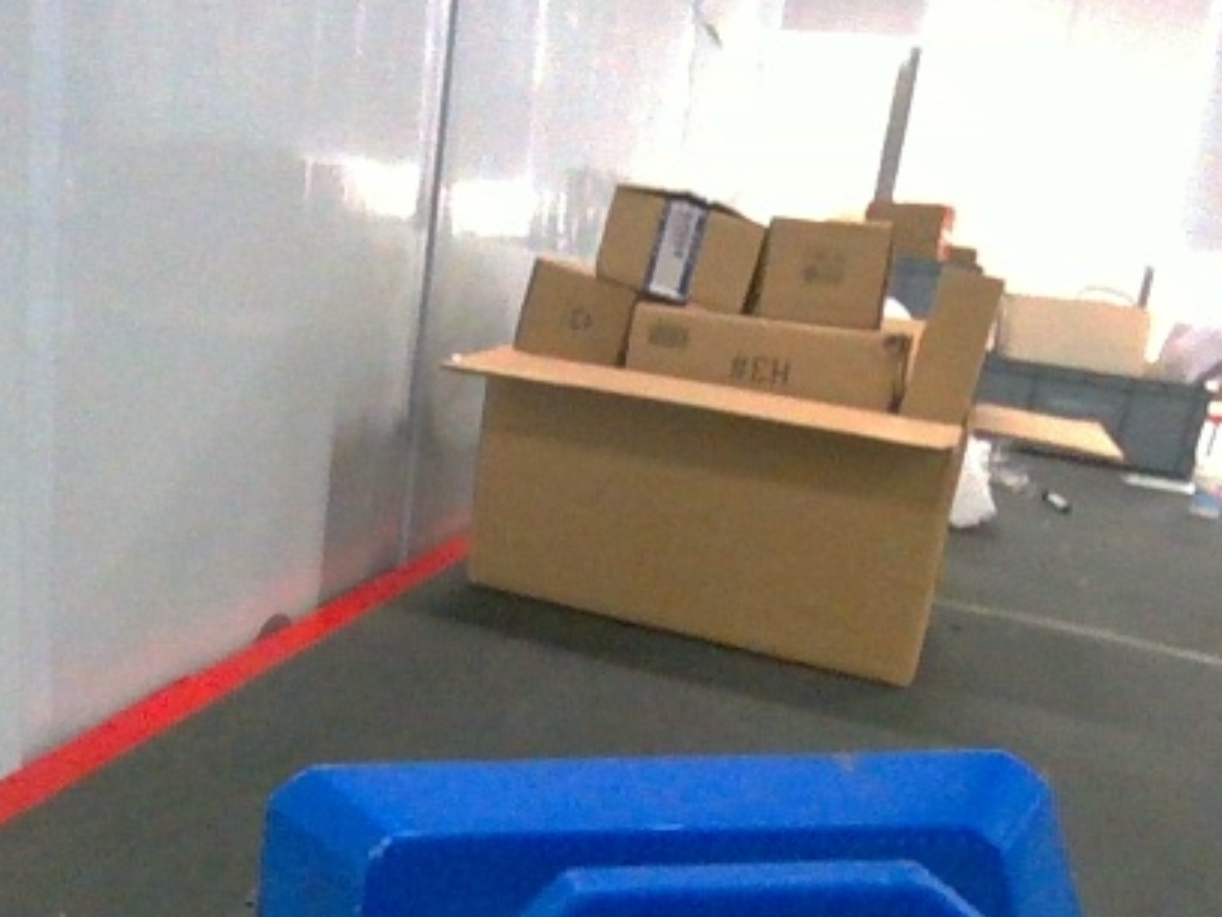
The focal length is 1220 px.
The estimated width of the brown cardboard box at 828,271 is 120 mm.
